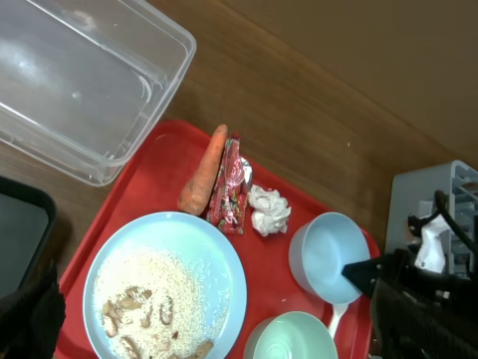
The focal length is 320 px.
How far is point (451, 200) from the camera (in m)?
0.48
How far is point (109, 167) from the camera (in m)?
0.33
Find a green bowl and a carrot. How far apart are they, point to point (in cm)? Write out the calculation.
Green bowl: pixel (291, 335), depth ≈ 41.4 cm
Carrot: pixel (193, 198), depth ≈ 38.5 cm
Gap across the image ≈ 21.6 cm
Depth gap = 41.4 − 38.5 = 2.9 cm
Straight-line distance = √(gap across the image² + depth gap²) = √(21.6² + 2.9²) = 21.8 cm
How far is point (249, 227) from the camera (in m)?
0.44
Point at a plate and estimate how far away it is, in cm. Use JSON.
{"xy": [173, 232], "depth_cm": 39.0}
